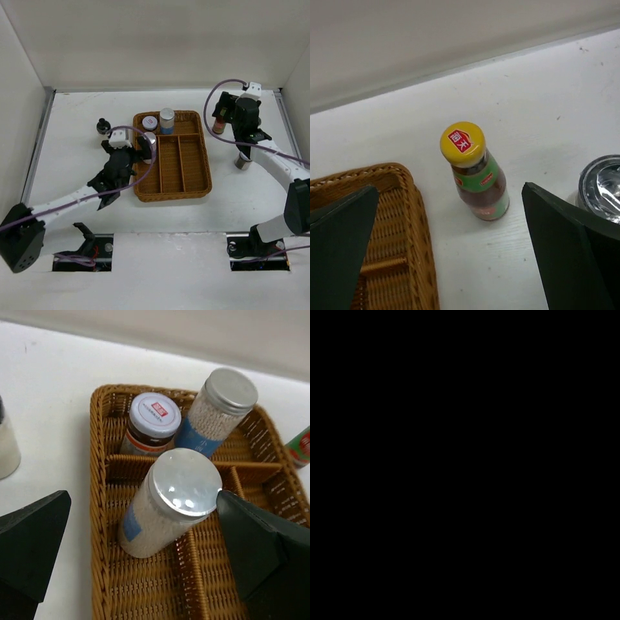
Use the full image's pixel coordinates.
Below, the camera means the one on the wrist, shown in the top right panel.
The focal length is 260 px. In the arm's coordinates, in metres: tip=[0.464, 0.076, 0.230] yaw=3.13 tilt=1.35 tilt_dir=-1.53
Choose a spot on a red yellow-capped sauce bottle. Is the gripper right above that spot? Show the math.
Red yellow-capped sauce bottle: pixel (475, 174)
Going straight down, the gripper lands at: (491, 242)
Gap right in the image ≈ 0.009 m, after correcting for the viewing angle (in raw pixels, the point is left of the landing spot)
Gap up in the image ≈ 0.029 m
Image right, in the arm's axes = (cos(yaw), sin(yaw)) = (cos(3.13), sin(3.13)) = (-1.000, 0.012)
Image up, in the arm's axes = (-sin(yaw), cos(yaw)) = (-0.012, -1.000)
Move = gap right × image right + gap up × image up = 0.009 × (-1.000, 0.012) + 0.029 × (-0.012, -1.000) = (-0.009, -0.029) m
Target = tip + move = (0.464, 0.076) + (-0.009, -0.029) = (0.455, 0.047) m
Length of the move = √((-0.009)² + (-0.029)²) = 0.030 m
Lined up (within 0.02 m)? 0.030 ≥ 0.02, so no
